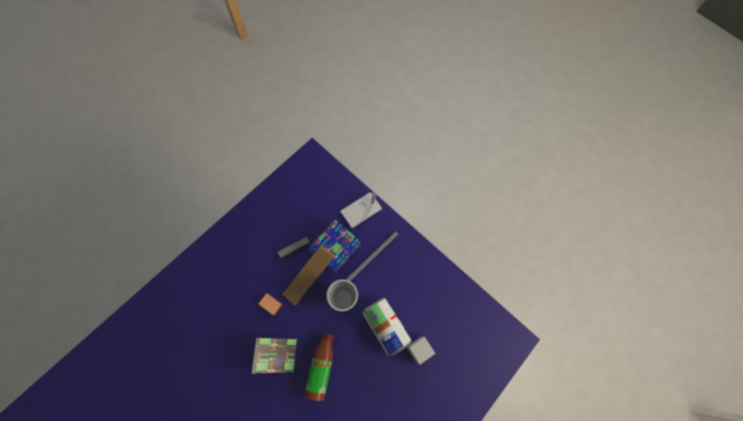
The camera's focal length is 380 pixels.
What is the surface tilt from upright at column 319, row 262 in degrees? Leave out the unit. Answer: 66
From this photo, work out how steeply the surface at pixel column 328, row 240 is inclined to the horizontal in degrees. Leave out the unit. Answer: 0
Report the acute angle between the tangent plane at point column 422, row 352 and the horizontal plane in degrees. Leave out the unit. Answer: 0
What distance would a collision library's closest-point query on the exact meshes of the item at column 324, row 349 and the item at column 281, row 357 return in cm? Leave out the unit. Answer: 4.4
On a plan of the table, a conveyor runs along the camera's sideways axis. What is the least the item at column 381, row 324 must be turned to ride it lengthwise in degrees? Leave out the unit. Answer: 58
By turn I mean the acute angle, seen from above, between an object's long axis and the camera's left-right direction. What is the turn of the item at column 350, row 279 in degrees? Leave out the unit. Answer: 45
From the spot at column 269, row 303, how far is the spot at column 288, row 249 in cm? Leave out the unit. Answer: 14.0
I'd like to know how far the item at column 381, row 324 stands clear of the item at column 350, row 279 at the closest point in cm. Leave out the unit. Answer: 8.1
